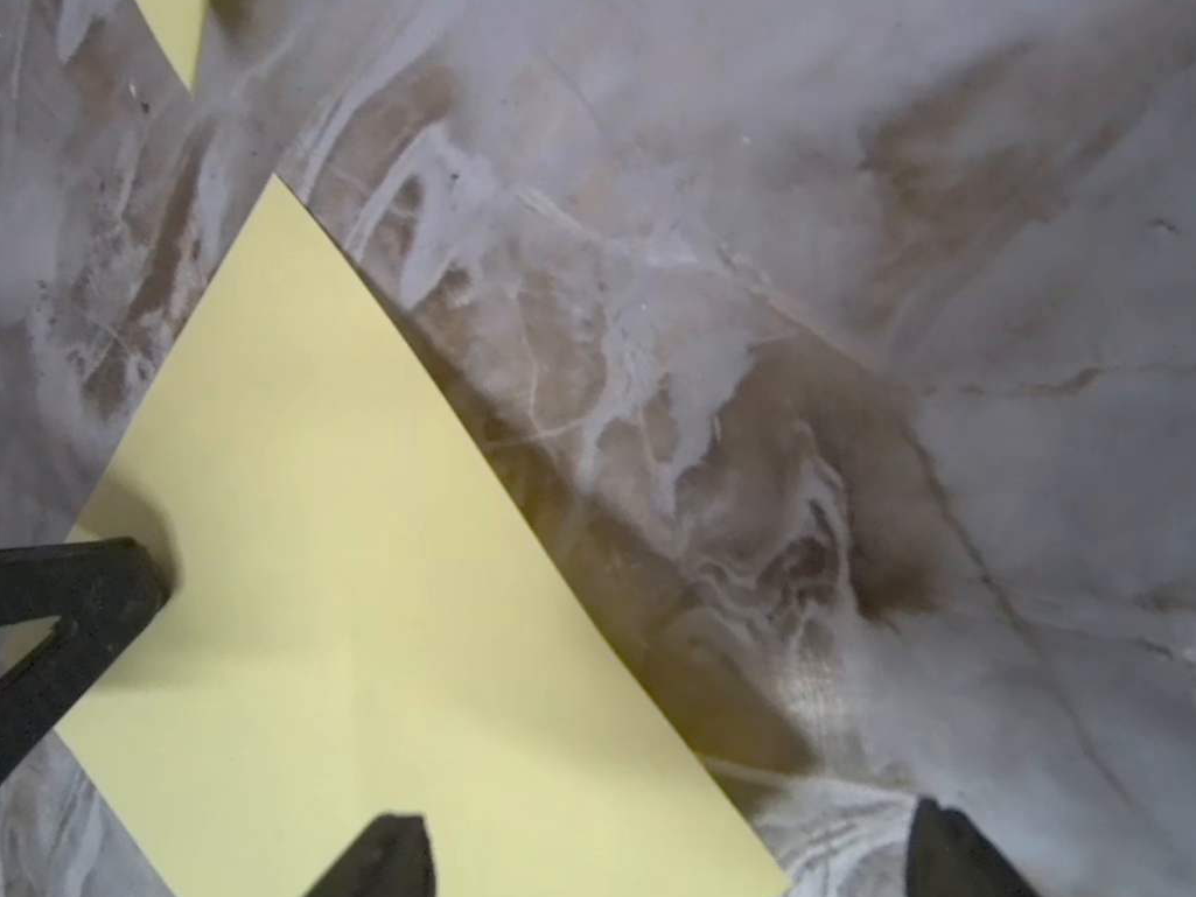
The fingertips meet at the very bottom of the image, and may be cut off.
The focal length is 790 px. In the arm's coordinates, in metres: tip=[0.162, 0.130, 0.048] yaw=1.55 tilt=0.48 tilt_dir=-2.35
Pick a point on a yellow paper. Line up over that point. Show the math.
Yellow paper: pixel (372, 664)
Spot straight below the gripper: (759, 698)
Error right in the image ≈ -0.079 m
Error up in the image ≈ -0.007 m (measured parallel to the ground, though from here the point appears above the landing spot)
Image right, in the arm's axes = (cos(yaw), sin(yaw)) = (cos(1.55), sin(1.55)) = (0.021, 1.000)
Image up, in the arm's axes = (-sin(yaw), cos(yaw)) = (-1.000, 0.021)
Move = error right × image right + error up × image up = -0.079 × (0.021, 1.000) + (-0.007) × (-1.000, 0.021) = (0.005, -0.079) m
Target = tip + move = (0.162, 0.130) + (0.005, -0.079) = (0.167, 0.051) m
Length of the move = √(0.005² + (-0.079)²) = 0.079 m
Lined up before moving (within 0.02 m)? 0.079 ≥ 0.02, so no
